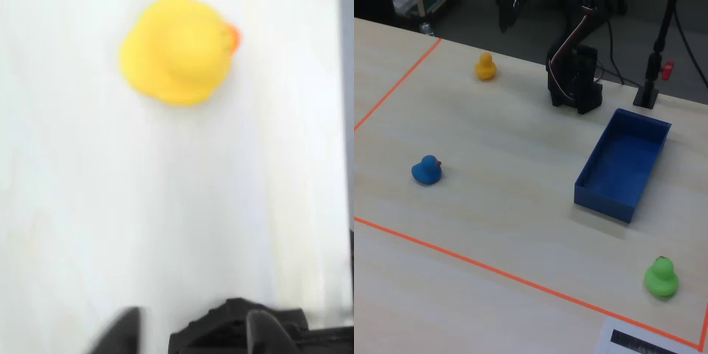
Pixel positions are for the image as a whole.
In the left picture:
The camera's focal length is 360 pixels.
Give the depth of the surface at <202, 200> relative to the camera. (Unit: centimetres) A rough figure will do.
It's about 23 centimeters away.
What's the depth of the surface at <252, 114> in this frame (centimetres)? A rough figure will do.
Depth: 23 centimeters.
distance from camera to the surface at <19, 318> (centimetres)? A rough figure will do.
24 centimeters, roughly.
